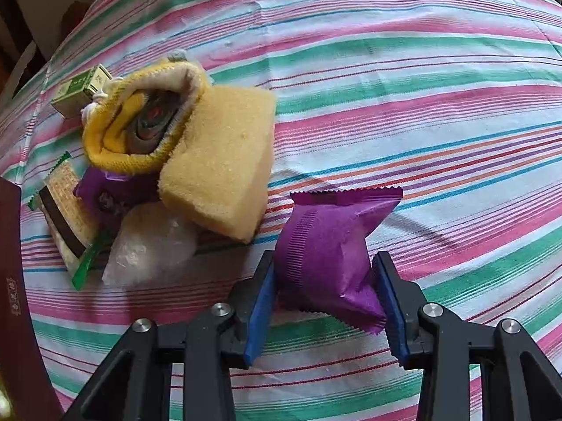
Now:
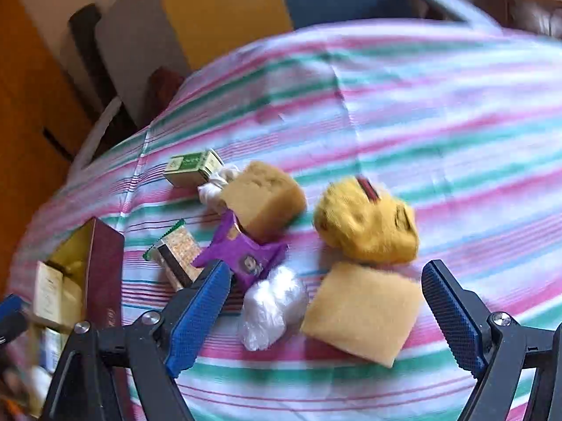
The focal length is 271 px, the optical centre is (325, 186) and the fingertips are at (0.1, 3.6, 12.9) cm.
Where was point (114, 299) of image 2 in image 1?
[13, 265]
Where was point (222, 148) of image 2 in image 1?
[116, 64]
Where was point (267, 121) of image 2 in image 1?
[167, 27]
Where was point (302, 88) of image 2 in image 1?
out of view
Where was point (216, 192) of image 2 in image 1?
[97, 111]
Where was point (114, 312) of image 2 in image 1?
[16, 282]
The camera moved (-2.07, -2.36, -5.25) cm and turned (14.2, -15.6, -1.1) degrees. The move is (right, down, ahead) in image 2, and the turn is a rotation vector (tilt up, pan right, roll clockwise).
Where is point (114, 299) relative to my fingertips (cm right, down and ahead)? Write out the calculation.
Same point in image 1: (13, 265)
Lens distortion: too large to triangulate
Depth ≈ 21.5 cm
Right of the camera ≈ -23.8 cm
Down from the camera ≈ 12.7 cm
Offset = (right, down, depth) − fingertips = (-23.8, 12.7, 21.5) − (0.1, 3.6, 12.9) = (-23.9, 9.1, 8.6) cm
Between the fingers? no
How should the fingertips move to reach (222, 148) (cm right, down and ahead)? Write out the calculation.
Same point in image 1: (116, 64)
Lens distortion: too large to triangulate
Depth ≈ 32.5 cm
Right of the camera ≈ -13.1 cm
Down from the camera ≈ -4.9 cm
Offset = (right, down, depth) − fingertips = (-13.1, -4.9, 32.5) − (0.1, 3.6, 12.9) = (-13.2, -8.5, 19.6) cm
Between the fingers? no
